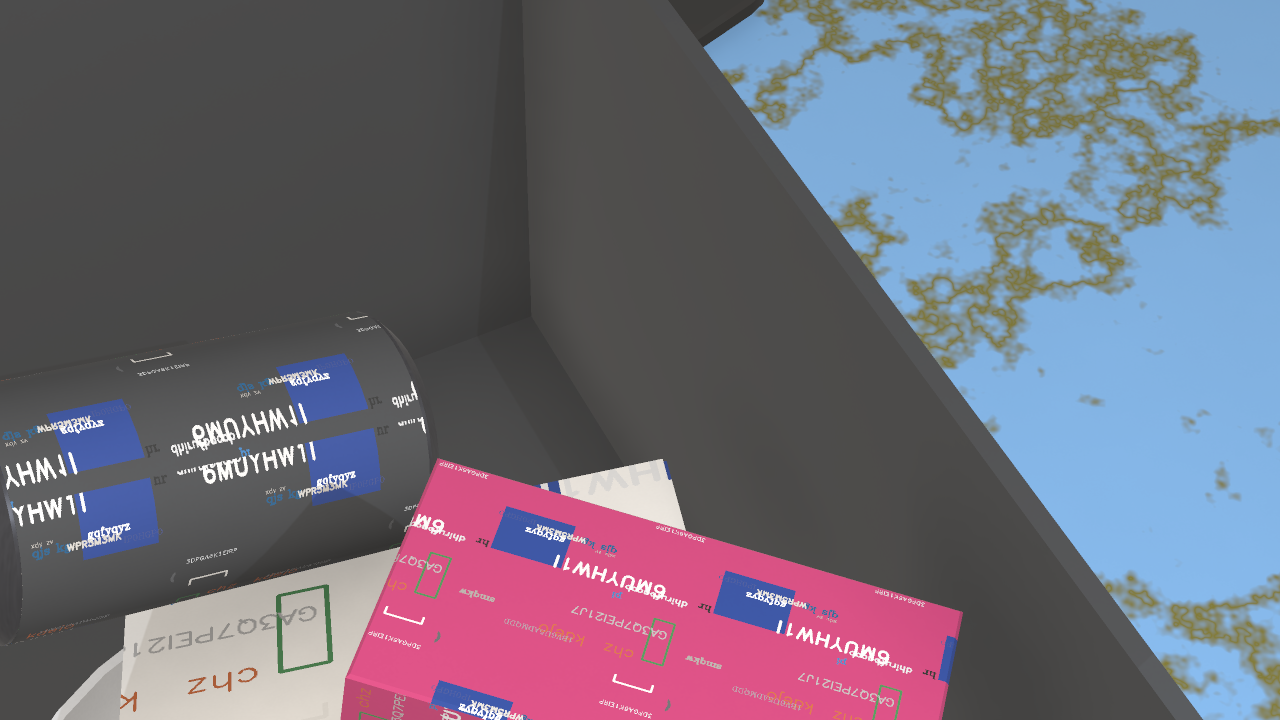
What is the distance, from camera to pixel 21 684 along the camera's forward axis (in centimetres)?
78.5

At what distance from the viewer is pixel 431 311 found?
855mm

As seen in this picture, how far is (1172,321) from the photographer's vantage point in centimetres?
89.0

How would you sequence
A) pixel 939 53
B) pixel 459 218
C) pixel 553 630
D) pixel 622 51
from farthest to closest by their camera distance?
pixel 939 53 → pixel 459 218 → pixel 622 51 → pixel 553 630

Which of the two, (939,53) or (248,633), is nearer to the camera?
(248,633)

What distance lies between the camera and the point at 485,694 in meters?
0.551

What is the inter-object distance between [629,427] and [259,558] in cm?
19.8

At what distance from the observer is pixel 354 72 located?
75.6 centimetres

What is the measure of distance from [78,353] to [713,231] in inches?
8.85

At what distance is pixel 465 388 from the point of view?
2.829 feet

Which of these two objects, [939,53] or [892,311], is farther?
[939,53]

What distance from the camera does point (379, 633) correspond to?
1.831 feet

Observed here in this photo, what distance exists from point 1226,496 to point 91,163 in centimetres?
38.7

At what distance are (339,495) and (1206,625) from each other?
0.308 metres

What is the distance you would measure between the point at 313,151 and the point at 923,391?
25.6 cm

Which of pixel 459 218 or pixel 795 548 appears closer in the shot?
pixel 795 548

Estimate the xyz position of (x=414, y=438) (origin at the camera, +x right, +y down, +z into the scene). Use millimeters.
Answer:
(-59, 21, 661)

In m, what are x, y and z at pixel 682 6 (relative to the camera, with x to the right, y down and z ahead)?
(0.017, -0.137, 0.975)

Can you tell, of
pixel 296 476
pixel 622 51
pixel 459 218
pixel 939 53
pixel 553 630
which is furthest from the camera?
pixel 939 53

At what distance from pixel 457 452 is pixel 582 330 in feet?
0.198

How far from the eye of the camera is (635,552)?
586 millimetres

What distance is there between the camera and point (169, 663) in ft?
2.196

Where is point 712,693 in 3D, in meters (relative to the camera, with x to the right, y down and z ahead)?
(0.016, 0.075, 0.561)
